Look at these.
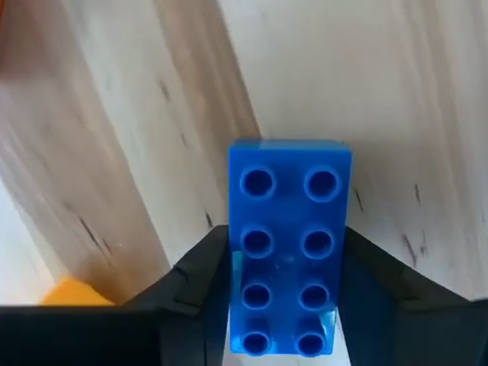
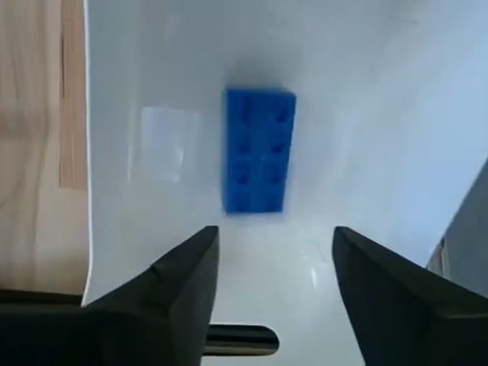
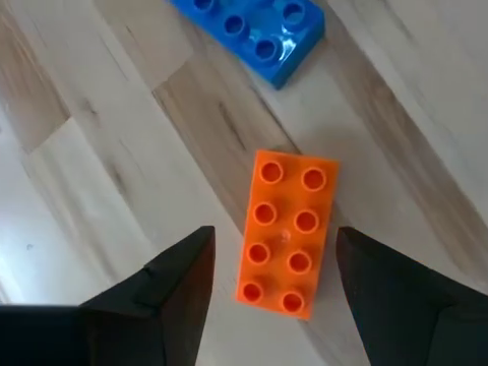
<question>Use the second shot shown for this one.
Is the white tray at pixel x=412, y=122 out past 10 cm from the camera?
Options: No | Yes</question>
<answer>Yes</answer>
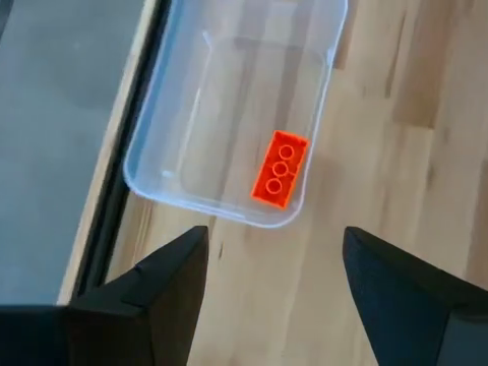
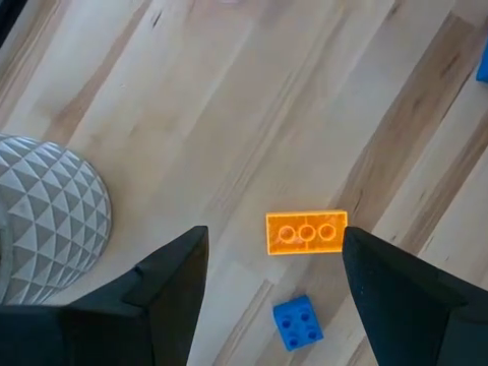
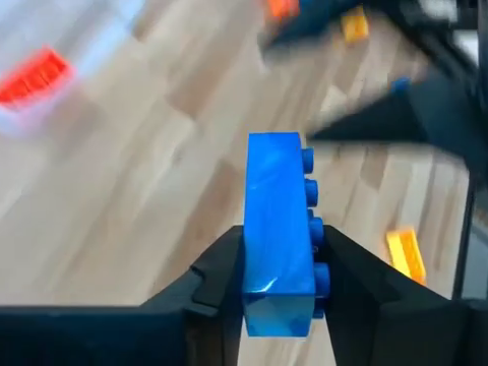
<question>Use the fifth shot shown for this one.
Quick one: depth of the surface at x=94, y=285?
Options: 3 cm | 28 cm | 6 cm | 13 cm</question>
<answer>28 cm</answer>
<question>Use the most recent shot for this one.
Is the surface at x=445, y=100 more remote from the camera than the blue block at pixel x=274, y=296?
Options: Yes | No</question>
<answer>Yes</answer>
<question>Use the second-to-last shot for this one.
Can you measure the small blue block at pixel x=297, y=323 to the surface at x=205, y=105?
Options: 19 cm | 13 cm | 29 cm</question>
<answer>19 cm</answer>
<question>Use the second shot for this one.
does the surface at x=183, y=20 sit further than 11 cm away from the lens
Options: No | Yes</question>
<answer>Yes</answer>
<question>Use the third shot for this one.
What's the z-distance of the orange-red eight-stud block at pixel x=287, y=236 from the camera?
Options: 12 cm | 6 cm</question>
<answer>12 cm</answer>
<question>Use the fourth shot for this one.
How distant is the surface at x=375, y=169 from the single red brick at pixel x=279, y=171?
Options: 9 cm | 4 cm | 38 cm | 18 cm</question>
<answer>9 cm</answer>
